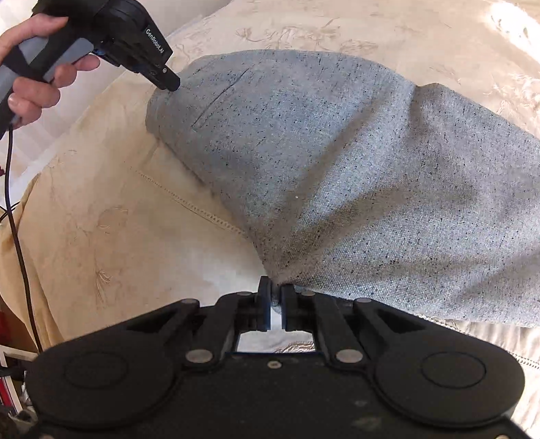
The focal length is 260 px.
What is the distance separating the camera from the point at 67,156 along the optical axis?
0.378 m

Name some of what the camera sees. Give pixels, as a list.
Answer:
- dark cable (9,209)

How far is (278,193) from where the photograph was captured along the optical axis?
196 mm

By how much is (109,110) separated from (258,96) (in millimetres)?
355

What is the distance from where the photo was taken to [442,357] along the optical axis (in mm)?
47

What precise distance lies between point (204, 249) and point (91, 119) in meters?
0.442

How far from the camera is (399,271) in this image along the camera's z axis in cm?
13.4

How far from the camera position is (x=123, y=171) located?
0.295 meters

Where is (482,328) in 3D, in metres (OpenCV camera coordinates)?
(0.153, 0.078, 0.124)

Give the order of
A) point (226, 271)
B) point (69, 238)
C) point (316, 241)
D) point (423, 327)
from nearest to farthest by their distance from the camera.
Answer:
point (423, 327) < point (316, 241) < point (226, 271) < point (69, 238)

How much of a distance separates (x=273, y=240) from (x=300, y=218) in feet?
0.075

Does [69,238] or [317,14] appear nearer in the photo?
[69,238]

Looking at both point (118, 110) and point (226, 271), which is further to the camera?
point (118, 110)

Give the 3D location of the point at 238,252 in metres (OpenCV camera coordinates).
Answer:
(-0.024, 0.026, 0.197)

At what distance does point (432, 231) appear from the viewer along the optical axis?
15.1cm

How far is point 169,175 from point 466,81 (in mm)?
374

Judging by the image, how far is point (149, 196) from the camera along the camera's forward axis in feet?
0.849

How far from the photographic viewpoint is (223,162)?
22.0 cm
